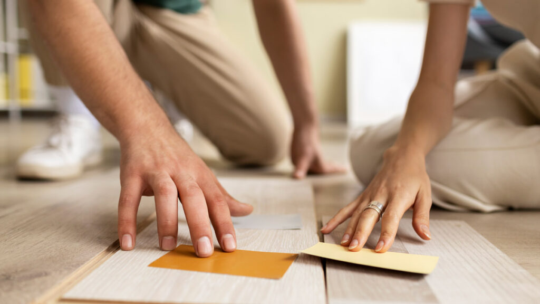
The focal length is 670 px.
Let me know the length of the pale yellow card. In mm, please.
156 mm
open gripper how much for the white sneaker at 63,150? In mm, please.
110 mm
What is the maximum extent of the orange paper swatch at 228,262? In mm, please.
161 mm
need distance the white sneaker at 63,150 to the pale yellow card at 376,258
In mm, please.
697 mm
From the camera's point of view, is the white sneaker at 63,150 or the orange paper swatch at 228,262 farther away?
The white sneaker
